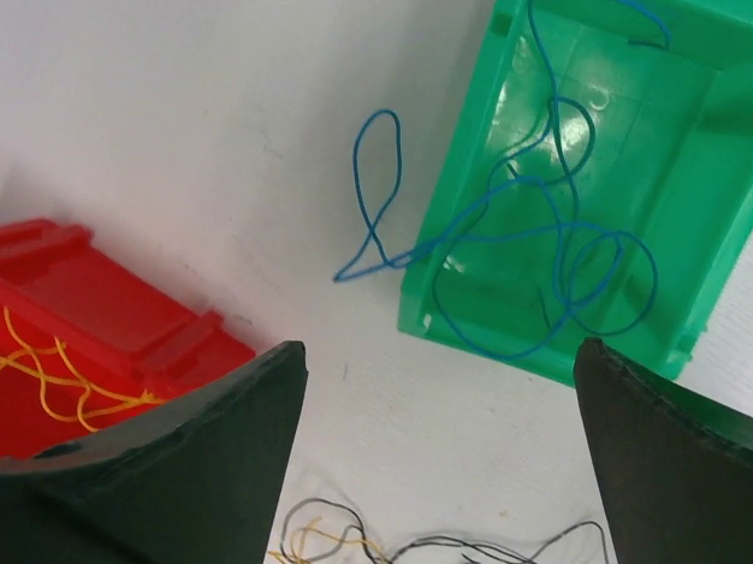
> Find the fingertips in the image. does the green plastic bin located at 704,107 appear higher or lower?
The green plastic bin located at 704,107 is higher in the image.
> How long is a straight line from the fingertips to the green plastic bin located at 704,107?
8 inches from the fingertips.
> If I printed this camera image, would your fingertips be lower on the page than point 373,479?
No.
